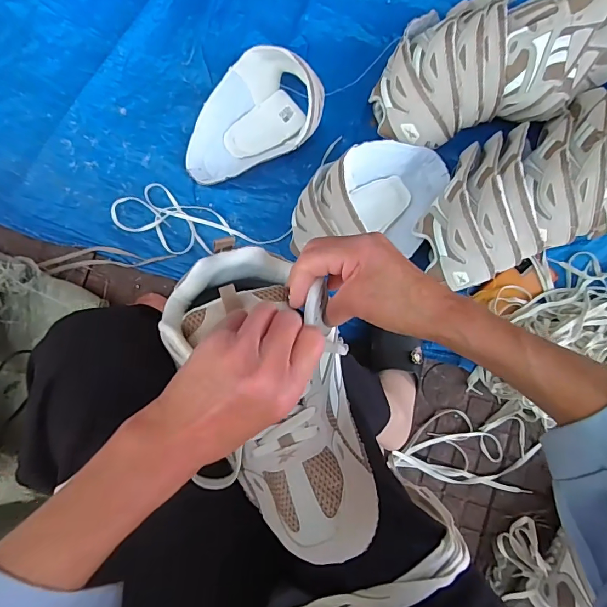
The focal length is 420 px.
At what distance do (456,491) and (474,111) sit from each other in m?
0.601

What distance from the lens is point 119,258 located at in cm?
72.6

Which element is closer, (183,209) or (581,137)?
(581,137)

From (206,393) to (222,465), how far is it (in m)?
0.116

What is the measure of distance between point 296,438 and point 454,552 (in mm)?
174

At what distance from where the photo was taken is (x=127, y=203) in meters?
0.723

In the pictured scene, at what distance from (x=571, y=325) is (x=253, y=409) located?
59.2 cm

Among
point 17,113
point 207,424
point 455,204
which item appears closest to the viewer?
point 207,424

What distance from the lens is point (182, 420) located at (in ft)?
0.794

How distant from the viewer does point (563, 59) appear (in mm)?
599

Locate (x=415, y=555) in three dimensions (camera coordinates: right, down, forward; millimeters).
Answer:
(89, 200, 328)

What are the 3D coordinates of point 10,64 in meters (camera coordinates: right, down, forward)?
(-0.494, -0.402, 0.751)

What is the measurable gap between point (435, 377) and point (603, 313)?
27.6cm

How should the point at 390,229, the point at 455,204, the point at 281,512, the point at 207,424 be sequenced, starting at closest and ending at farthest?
the point at 207,424 → the point at 281,512 → the point at 455,204 → the point at 390,229

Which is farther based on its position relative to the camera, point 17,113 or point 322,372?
point 17,113

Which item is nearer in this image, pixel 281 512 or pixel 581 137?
pixel 281 512

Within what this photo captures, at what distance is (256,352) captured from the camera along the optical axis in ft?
0.791

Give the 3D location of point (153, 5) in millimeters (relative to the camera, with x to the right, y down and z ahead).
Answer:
(-259, -517, 762)

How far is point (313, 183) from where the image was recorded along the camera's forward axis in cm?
61.6

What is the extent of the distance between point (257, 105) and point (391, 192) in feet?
0.895

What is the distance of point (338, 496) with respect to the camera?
0.969ft

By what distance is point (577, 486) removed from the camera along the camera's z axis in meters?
0.273

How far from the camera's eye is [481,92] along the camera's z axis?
611mm
